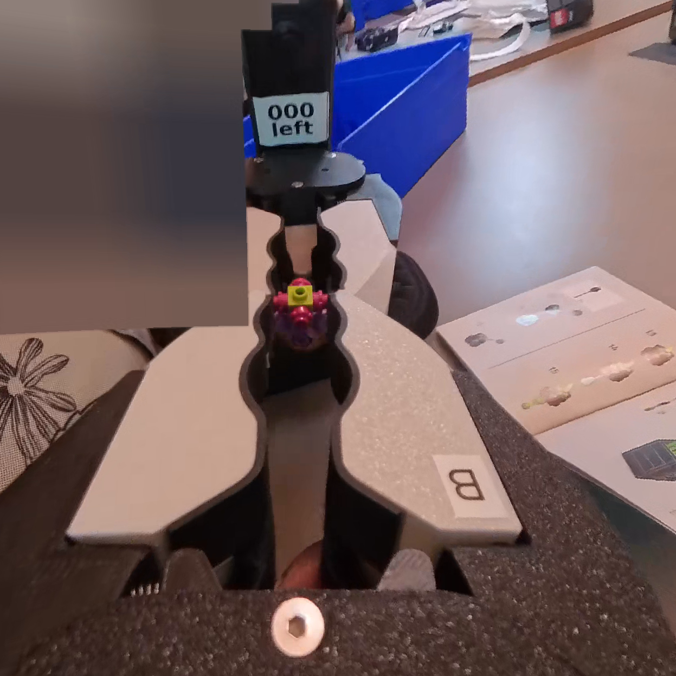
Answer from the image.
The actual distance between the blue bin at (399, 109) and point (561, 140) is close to 17.9 cm.
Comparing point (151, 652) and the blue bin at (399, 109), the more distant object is the blue bin at (399, 109).
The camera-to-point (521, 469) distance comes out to 7.7 cm.
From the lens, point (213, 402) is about 8.5 cm away.
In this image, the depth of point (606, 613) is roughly 5.9 cm.
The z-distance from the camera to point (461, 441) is 8.1 cm.
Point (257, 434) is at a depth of 7.9 cm.
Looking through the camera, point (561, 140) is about 46.5 cm away.
